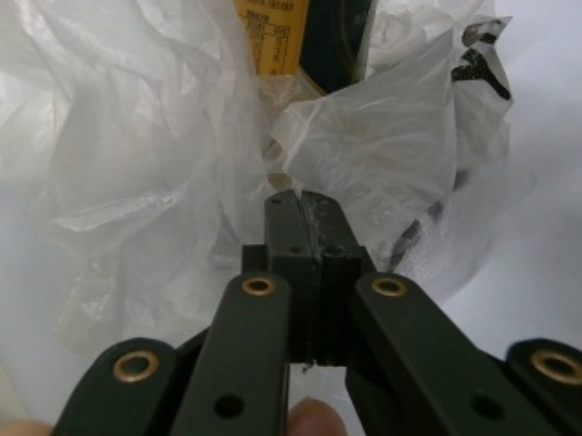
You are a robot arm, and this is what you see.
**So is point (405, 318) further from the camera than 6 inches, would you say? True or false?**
False.

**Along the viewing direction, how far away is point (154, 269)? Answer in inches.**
5.3 inches.

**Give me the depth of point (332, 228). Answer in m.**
0.092 metres.

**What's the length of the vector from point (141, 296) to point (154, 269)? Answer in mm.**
10 millimetres.

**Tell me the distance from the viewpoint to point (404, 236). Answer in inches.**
5.5 inches.

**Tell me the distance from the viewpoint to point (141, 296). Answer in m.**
0.131 metres.

